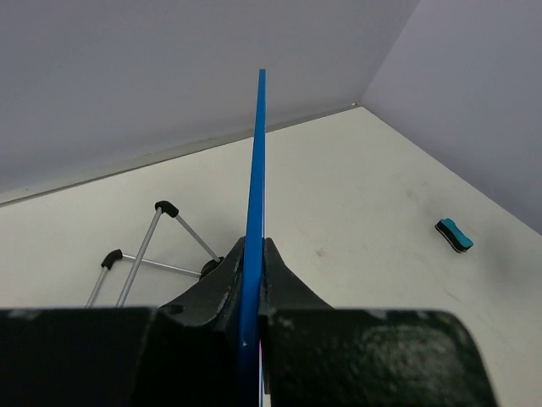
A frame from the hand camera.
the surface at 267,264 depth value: 109 millimetres
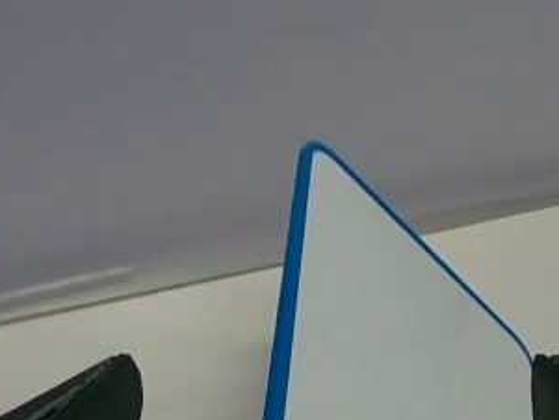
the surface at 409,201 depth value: 615 millimetres
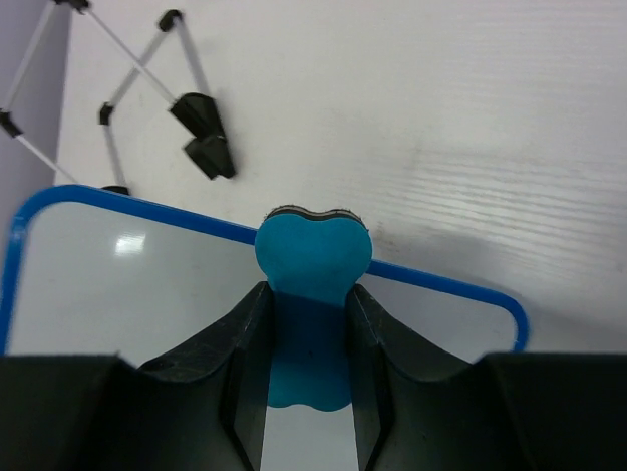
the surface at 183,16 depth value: 341 millimetres
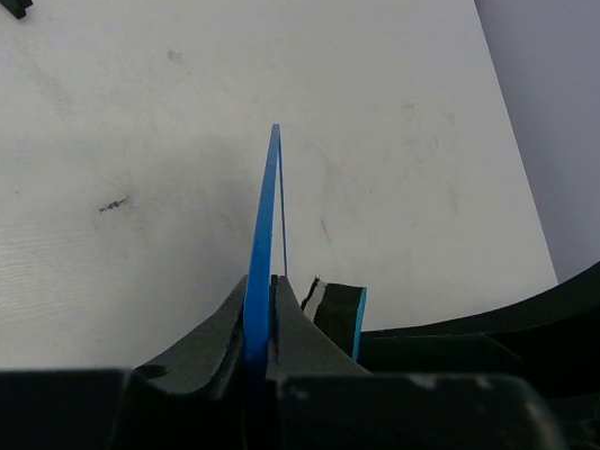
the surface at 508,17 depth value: 843 millimetres
